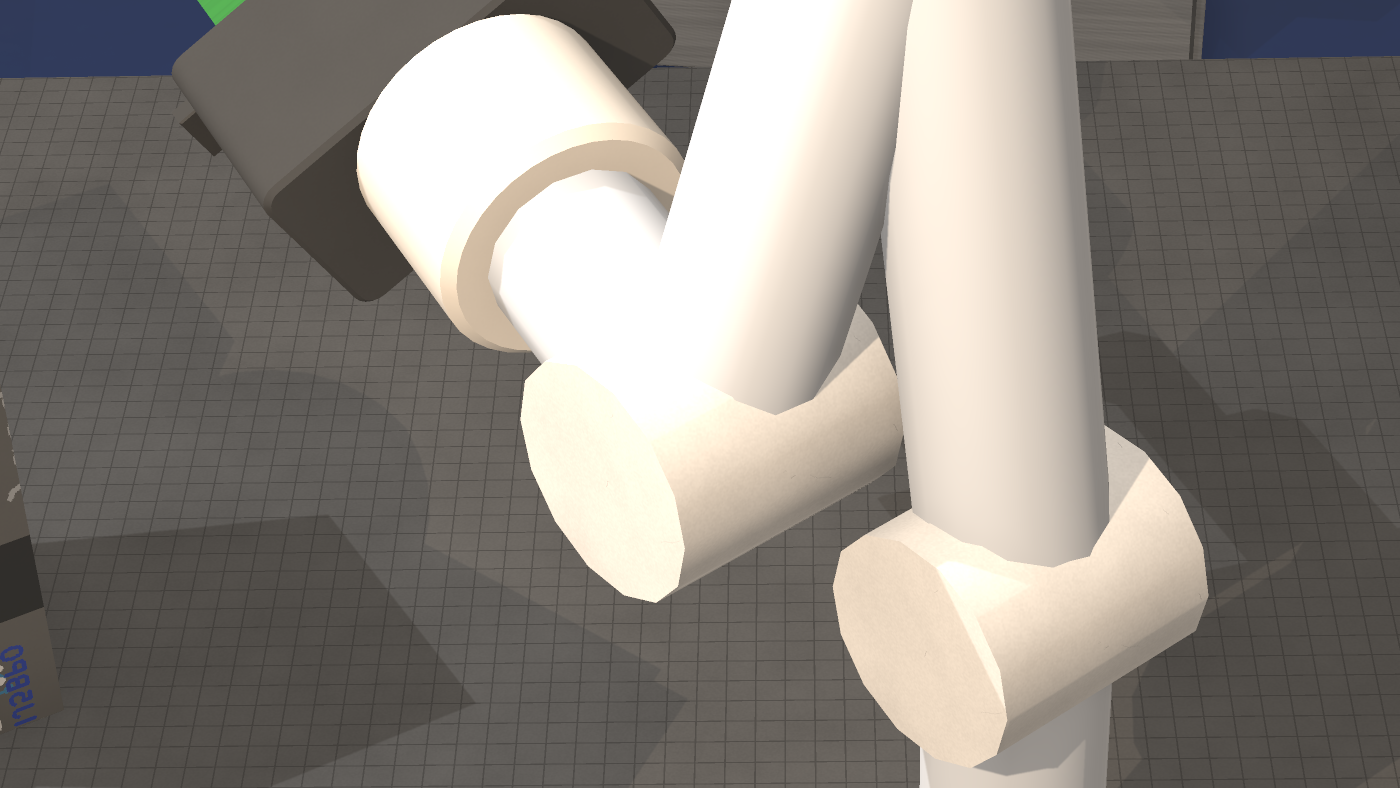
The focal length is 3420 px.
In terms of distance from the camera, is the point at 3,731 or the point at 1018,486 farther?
the point at 3,731

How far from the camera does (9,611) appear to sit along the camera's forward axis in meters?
1.00

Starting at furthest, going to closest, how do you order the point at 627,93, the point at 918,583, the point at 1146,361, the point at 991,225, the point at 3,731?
the point at 1146,361 → the point at 3,731 → the point at 627,93 → the point at 918,583 → the point at 991,225

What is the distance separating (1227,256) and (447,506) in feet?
0.97

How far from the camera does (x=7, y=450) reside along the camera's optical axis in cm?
97.0

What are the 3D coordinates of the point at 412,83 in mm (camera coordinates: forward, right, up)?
(841, -71, 76)

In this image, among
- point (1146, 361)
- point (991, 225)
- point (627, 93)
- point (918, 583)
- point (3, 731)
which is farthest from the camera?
point (1146, 361)

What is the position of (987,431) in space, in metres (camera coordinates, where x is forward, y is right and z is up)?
(0.770, 0.065, -0.008)

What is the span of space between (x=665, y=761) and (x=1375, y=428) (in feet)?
0.91

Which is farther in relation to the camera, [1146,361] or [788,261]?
[1146,361]

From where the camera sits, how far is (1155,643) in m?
0.81

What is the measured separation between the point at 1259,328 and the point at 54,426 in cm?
40.9

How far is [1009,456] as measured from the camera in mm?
773

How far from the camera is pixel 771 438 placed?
76.9 centimetres

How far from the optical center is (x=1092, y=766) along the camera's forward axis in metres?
0.83

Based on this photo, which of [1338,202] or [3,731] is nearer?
[3,731]

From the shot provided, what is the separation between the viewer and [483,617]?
1062 mm

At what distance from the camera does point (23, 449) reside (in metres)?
1.14

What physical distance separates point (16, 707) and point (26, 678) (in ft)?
0.04

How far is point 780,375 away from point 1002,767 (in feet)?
0.41

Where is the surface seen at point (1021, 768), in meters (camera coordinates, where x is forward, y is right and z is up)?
(0.824, 0.077, -0.090)

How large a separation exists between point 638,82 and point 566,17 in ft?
1.44

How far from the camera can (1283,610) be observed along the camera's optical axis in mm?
1053
